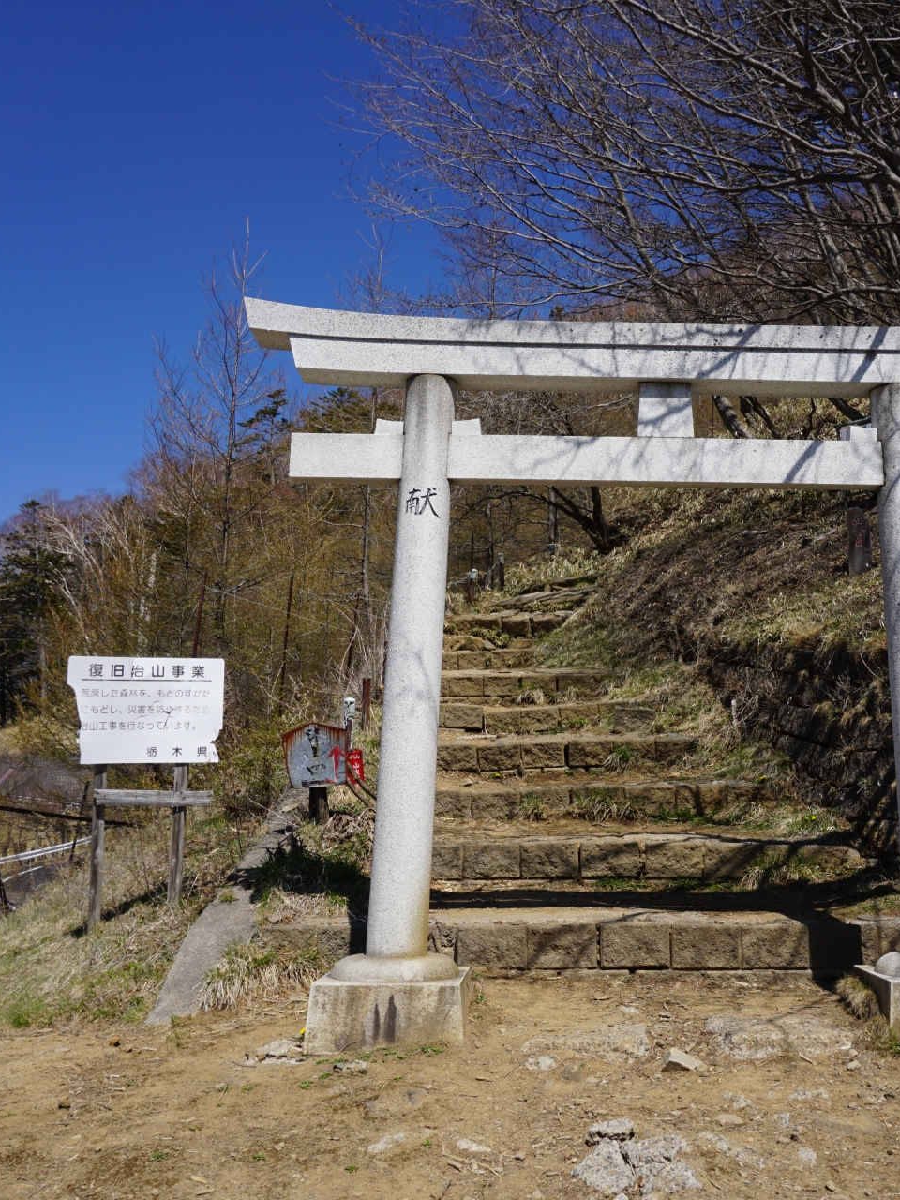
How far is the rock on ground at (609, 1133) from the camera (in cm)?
359.0
